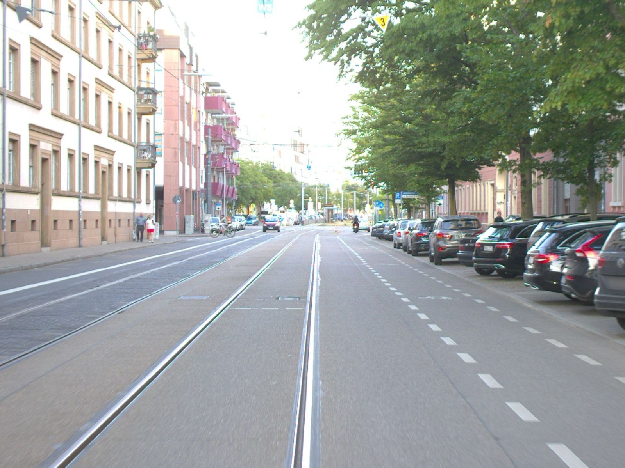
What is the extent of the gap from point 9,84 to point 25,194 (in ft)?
14.9

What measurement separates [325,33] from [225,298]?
730 inches

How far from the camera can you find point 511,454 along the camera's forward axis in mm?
8525

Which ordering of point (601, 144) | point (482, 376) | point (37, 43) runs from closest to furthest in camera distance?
point (482, 376) → point (601, 144) → point (37, 43)

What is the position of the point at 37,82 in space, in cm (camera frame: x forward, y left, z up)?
(4874, 998, 548)

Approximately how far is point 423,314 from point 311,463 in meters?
12.1

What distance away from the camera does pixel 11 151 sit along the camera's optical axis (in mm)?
44769

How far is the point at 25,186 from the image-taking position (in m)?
46.7

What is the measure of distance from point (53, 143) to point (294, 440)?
44447 mm

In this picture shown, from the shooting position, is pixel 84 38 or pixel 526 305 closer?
pixel 526 305

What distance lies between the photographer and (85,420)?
9.56m

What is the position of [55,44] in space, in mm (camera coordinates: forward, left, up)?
(51507, 9875, 7255)

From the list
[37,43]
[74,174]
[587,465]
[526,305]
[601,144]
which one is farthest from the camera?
[74,174]

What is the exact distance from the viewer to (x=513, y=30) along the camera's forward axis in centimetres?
3396

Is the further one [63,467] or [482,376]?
[482,376]

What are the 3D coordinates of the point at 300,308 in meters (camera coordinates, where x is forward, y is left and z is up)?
(20.89, 0.19, -1.15)

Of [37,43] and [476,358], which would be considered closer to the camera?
[476,358]

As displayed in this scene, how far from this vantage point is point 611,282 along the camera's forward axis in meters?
17.0

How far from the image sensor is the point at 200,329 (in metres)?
17.2

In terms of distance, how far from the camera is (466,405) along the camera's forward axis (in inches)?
429

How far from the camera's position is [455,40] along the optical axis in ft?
112

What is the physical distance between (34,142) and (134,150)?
24.6 m

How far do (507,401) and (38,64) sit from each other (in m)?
40.0
